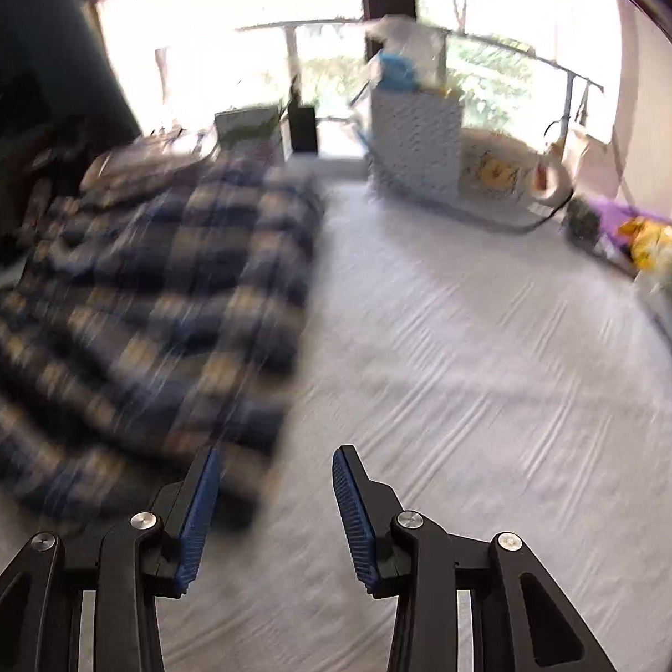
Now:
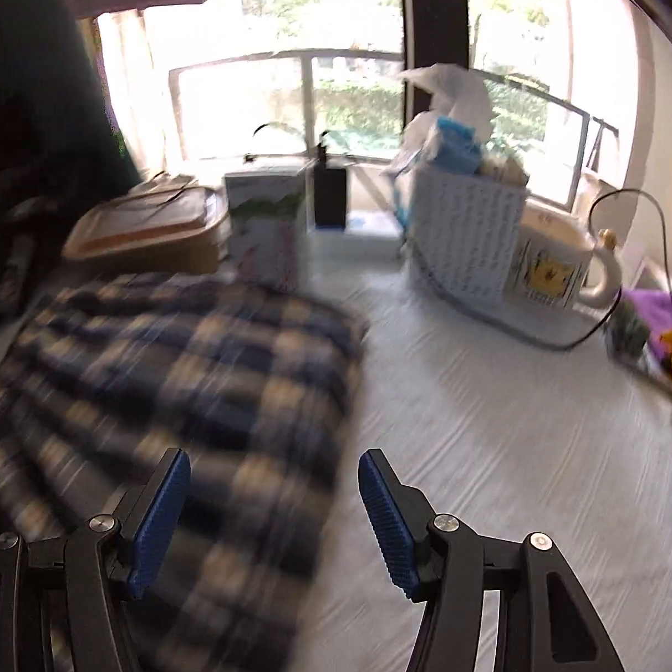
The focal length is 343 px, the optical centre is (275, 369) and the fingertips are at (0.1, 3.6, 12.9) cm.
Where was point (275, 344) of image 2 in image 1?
[260, 202]
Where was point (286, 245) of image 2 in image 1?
[265, 157]
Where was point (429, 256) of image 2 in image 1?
[387, 162]
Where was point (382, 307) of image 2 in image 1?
[351, 202]
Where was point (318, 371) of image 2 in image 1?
[294, 224]
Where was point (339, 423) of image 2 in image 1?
[307, 264]
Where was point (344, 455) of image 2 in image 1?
[312, 290]
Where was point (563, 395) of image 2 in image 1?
[519, 261]
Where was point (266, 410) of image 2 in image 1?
[252, 255]
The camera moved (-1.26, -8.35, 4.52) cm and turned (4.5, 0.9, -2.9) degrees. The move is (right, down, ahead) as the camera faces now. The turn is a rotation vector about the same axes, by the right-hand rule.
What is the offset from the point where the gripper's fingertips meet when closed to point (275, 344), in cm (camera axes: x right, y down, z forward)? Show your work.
Match in image 1: (260, 202)
Lens distortion: too large to triangulate
Estimated depth ≈ 20.1 cm
Right of the camera = (x - centre x) · depth / focal length = (275 - 275) · 20.1 / 343 = 0.0 cm
Down from the camera = (y - centre y) · depth / focal length = (344 - 369) · 20.1 / 343 = -1.5 cm
Offset = (right, down, depth) - fingertips = (0.0, -1.5, 20.1) - (0.1, 3.6, 12.9) = (-0.1, -5.1, 7.2) cm
Would the fingertips close on that exact spot? no
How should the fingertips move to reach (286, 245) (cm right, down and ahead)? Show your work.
Match in image 1: (265, 157)
Lens distortion: too large to triangulate
Estimated depth ≈ 26.5 cm
Right of the camera ≈ 0.8 cm
Down from the camera ≈ -10.0 cm
Offset = (right, down, depth) - fingertips = (0.8, -10.0, 26.5) - (0.1, 3.6, 12.9) = (0.7, -13.6, 13.6) cm
Would the fingertips close on that exact spot? no
